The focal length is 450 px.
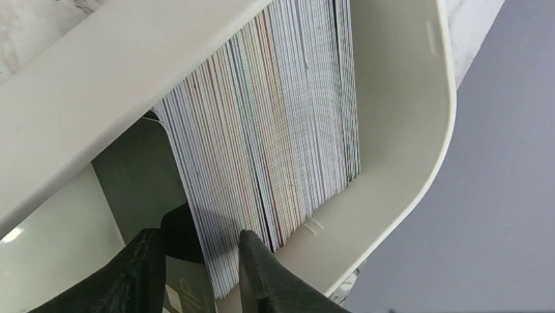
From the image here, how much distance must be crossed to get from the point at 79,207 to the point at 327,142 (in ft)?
0.323

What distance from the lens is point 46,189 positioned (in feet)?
0.288

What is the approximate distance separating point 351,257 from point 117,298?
0.096m

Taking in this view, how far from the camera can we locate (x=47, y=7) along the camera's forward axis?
13.8 centimetres

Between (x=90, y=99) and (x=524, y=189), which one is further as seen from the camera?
(x=524, y=189)

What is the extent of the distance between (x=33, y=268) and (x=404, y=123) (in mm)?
151

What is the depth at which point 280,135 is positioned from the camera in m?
0.145

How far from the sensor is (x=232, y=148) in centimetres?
13.4

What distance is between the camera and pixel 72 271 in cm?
17.6

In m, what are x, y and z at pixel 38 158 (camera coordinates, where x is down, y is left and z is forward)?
(0.000, 0.053, 0.094)

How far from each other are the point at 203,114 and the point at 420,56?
0.243 ft

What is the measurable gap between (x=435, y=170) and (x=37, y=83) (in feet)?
0.437

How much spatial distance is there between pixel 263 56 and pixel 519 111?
248 millimetres

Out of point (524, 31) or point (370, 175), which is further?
point (524, 31)

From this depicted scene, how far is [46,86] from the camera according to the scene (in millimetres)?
118

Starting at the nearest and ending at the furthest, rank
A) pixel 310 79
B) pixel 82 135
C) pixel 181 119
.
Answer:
pixel 82 135 → pixel 181 119 → pixel 310 79

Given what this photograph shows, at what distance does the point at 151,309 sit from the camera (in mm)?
106

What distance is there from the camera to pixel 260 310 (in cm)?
8.2

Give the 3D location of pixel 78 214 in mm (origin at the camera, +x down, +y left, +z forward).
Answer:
(23, 79, 169)

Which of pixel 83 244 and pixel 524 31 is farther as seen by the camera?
pixel 524 31

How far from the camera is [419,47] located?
149mm

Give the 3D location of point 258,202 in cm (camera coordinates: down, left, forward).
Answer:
(1.5, 0.7, 14.9)

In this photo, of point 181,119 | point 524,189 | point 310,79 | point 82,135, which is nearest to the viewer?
point 82,135
